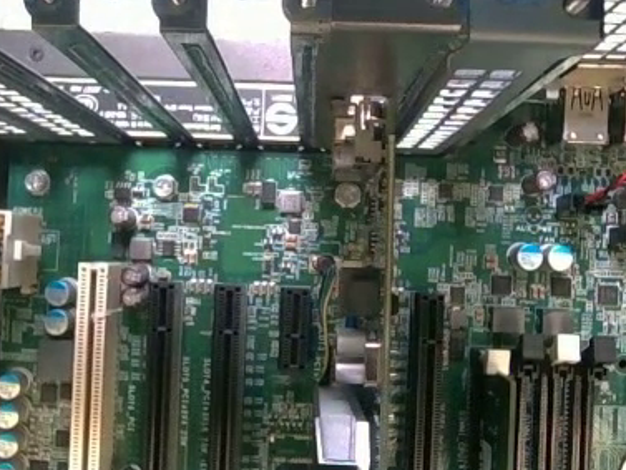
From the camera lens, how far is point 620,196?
20.5 cm

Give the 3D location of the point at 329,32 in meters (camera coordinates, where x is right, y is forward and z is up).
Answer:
(0.003, 0.101, 0.031)

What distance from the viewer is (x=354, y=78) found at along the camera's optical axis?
0.413 feet

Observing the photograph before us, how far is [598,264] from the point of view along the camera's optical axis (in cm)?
20.8

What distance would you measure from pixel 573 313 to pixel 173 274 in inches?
5.00

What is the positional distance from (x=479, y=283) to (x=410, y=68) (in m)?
0.106

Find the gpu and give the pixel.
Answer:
(361, 328)

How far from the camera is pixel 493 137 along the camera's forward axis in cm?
21.0

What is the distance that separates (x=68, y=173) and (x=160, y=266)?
43mm

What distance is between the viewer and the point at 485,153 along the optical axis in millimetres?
210

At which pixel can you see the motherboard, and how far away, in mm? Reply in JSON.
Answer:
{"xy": [224, 313], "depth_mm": 205}

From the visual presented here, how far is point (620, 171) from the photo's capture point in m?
0.209

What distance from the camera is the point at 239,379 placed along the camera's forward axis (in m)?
0.206

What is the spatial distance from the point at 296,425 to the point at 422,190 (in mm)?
85

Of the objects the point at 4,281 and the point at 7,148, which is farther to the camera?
the point at 7,148

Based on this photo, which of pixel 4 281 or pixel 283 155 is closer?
pixel 4 281

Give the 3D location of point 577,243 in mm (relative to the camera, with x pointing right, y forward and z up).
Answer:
(83, 209, -3)

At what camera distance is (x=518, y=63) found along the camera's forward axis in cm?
11.1
